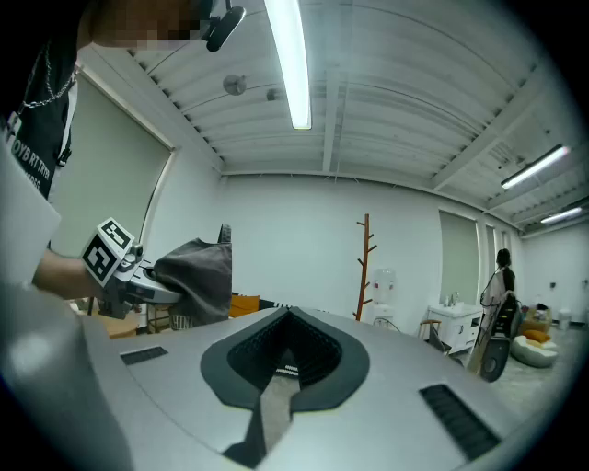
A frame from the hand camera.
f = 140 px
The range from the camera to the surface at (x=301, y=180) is 197.7 cm.
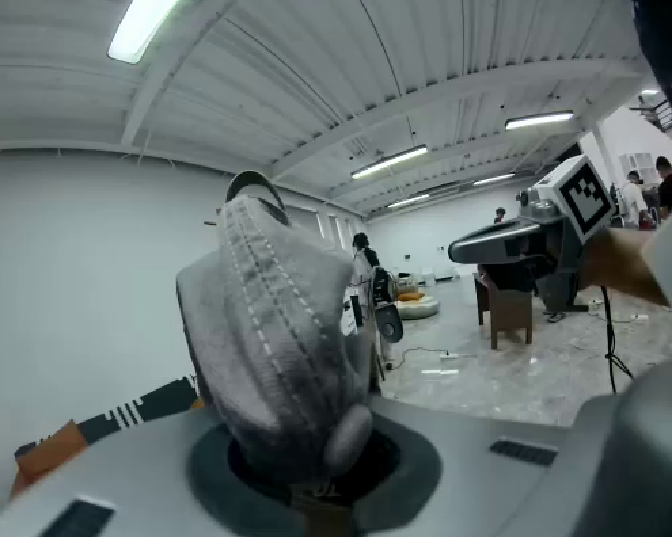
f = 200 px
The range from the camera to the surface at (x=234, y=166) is 189.9 cm.
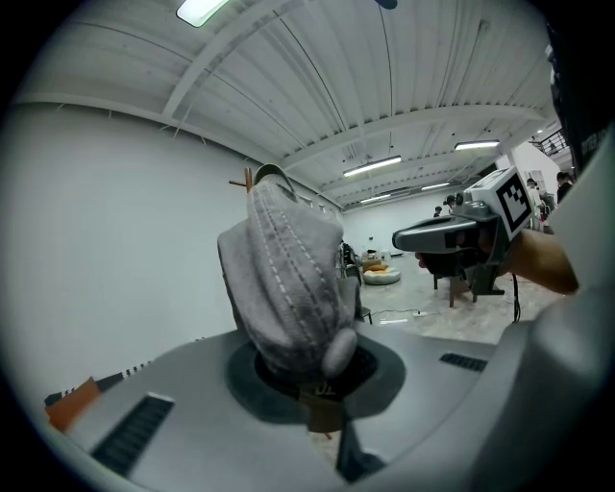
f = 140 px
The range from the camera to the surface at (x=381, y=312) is 192.2 cm.
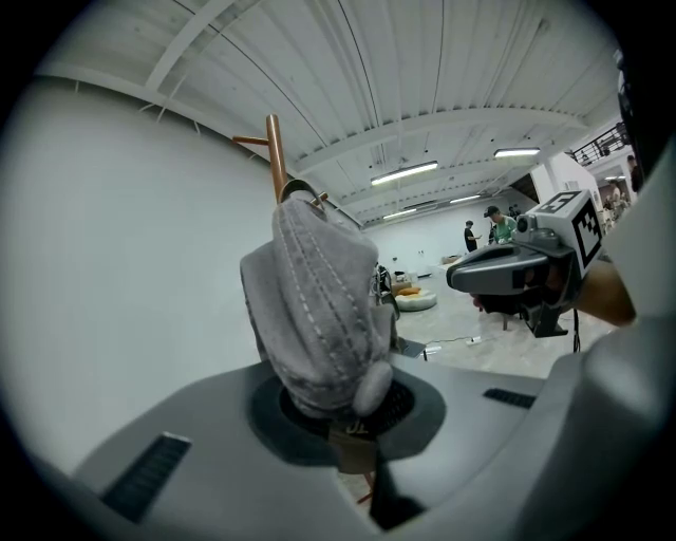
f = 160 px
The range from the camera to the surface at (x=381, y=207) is 431.4 cm.
